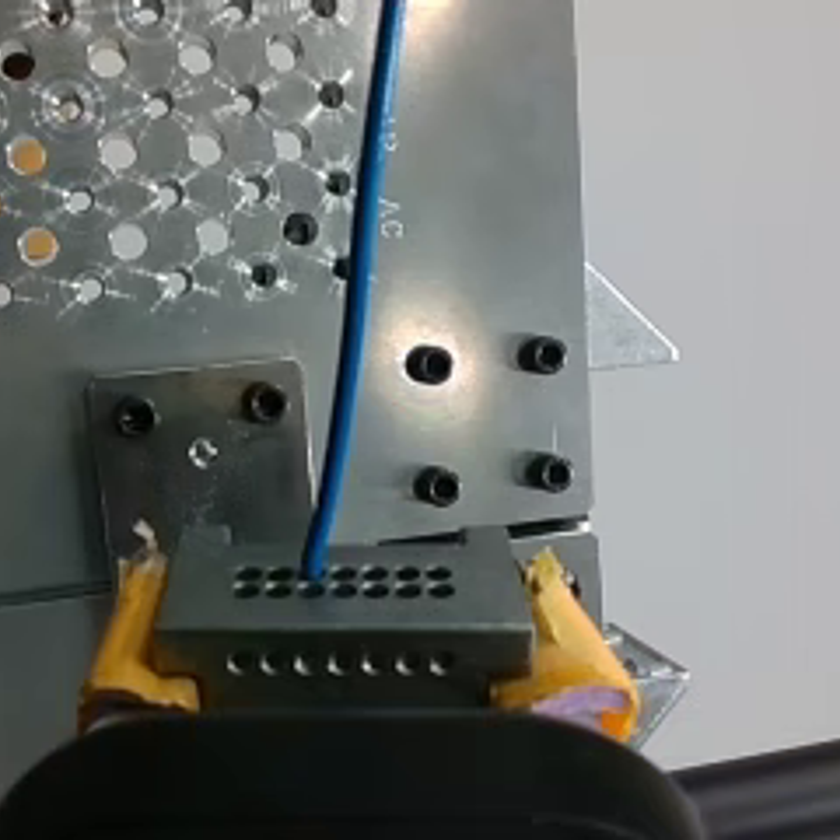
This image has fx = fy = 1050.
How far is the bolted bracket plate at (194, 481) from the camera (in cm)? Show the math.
Actual size: about 5.1 cm
Edges: (91, 470), (311, 450)
Apparent size = sqrt((311 - 91)^2 + (470 - 450)^2) = 221 px
Distance from the camera = focal length * actual size / apparent size = 1050 * 5.1 / 221 = 24.2 cm
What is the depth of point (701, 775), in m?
0.333
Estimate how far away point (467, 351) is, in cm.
26.2
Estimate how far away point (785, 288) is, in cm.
31.5
